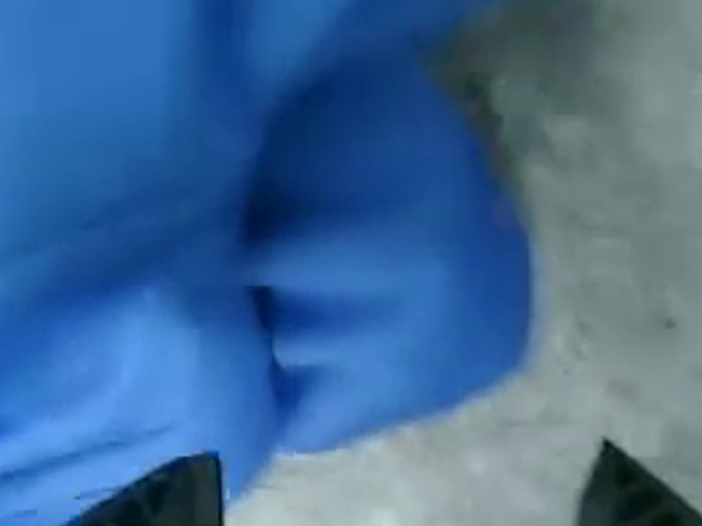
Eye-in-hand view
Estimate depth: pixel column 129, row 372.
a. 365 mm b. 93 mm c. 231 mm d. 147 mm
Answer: d
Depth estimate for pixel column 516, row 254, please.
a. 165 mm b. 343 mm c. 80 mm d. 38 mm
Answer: a
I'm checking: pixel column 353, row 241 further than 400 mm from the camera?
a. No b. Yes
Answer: a
